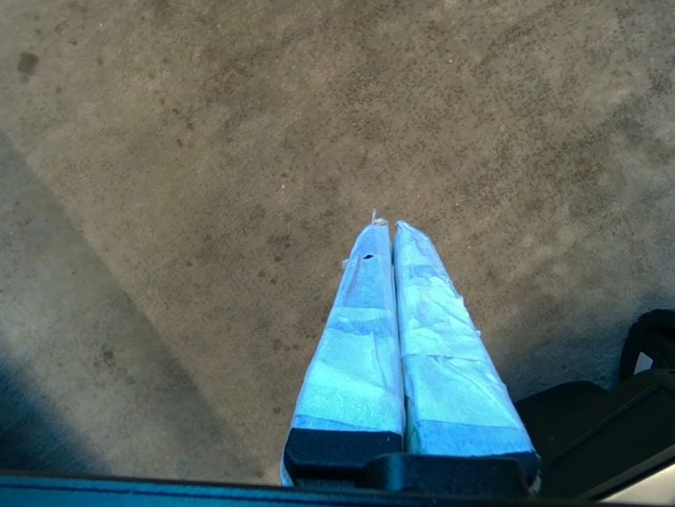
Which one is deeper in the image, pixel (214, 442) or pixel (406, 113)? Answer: pixel (214, 442)
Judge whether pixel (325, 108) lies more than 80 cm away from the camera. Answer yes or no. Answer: no
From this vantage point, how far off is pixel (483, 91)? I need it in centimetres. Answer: 45.6 cm
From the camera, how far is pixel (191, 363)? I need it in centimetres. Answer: 53.9 cm
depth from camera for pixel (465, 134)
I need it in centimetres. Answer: 46.7 cm
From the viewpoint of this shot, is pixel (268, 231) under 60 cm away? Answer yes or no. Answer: yes
